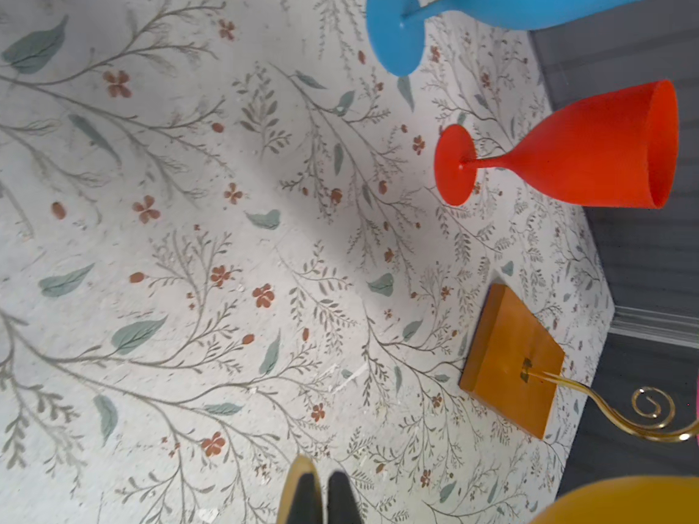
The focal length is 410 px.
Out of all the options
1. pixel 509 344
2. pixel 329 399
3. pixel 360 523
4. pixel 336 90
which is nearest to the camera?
pixel 360 523

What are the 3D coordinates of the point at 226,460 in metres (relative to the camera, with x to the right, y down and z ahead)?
(-0.083, 0.125, 0.272)

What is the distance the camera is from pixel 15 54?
0.178m

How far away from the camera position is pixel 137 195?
0.720 feet

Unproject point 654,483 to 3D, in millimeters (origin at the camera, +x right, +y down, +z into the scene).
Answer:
(90, 62, 129)

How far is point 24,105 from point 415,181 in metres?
0.293

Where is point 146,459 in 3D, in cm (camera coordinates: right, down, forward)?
(-12.0, 10.9, 23.4)

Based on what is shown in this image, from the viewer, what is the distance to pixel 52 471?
201 mm

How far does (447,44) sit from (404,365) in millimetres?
289

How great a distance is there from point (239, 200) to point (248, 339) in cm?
8.8

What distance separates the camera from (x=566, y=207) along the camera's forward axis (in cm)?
62.7

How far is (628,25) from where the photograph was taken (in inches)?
19.45

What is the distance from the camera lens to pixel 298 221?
296mm

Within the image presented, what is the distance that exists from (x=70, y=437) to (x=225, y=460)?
0.320 ft

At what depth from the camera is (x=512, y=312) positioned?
49.1 centimetres

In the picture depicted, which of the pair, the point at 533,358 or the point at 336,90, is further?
the point at 533,358

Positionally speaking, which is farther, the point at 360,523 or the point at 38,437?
the point at 38,437

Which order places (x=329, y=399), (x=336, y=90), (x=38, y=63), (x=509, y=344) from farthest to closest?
(x=509, y=344) → (x=329, y=399) → (x=336, y=90) → (x=38, y=63)

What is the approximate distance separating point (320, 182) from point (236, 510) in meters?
0.225

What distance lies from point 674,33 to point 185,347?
1.920 ft

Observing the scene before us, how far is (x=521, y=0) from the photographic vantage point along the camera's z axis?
256 millimetres

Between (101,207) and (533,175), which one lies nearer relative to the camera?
(101,207)

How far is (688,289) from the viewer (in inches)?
29.58
